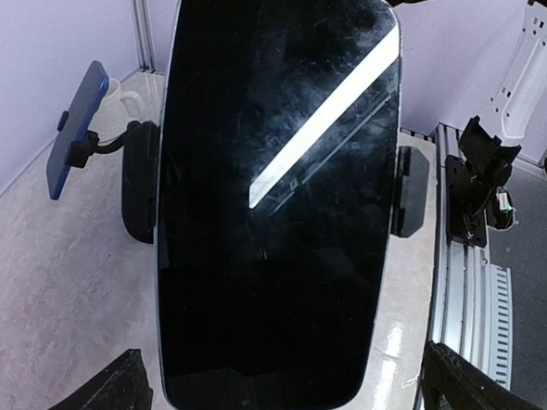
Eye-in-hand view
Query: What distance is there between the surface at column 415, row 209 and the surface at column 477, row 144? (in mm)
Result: ~394 mm
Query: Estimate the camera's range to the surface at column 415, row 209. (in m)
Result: ~0.09 m
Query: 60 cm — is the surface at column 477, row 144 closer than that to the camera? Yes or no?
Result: Yes
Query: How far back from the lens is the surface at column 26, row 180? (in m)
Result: ~0.48 m
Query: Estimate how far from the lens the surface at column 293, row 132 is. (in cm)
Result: ~9 cm
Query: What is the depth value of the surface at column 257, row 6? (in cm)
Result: ~8 cm
